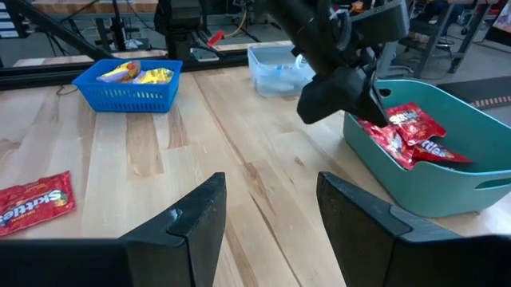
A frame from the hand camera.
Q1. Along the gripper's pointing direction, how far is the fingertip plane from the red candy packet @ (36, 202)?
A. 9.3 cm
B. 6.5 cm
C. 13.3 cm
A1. C

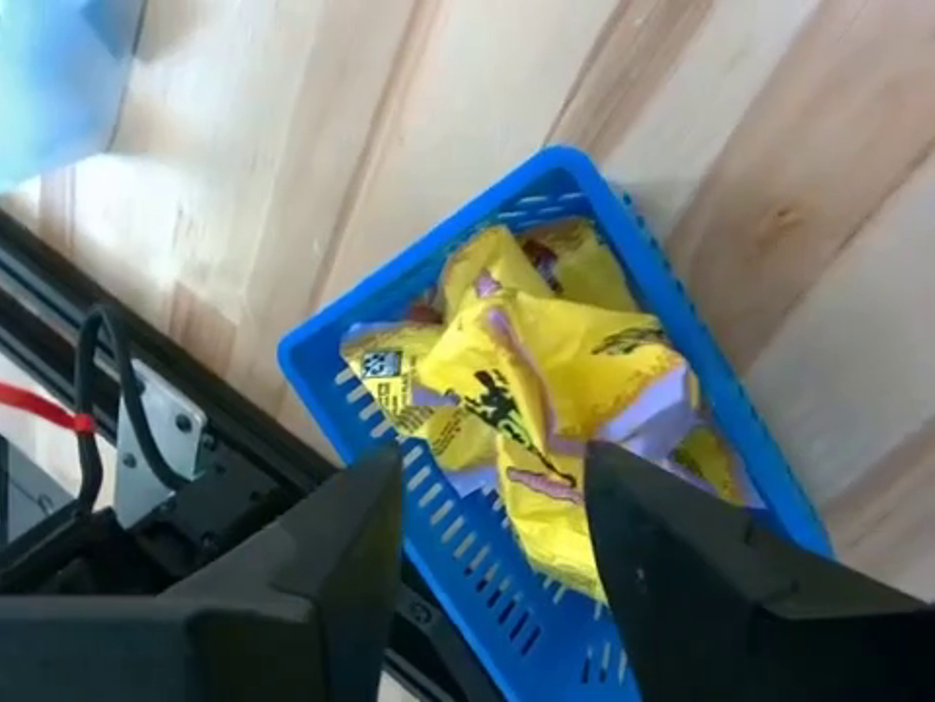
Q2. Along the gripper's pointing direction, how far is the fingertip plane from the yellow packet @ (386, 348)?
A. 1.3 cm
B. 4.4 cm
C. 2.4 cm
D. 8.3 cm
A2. D

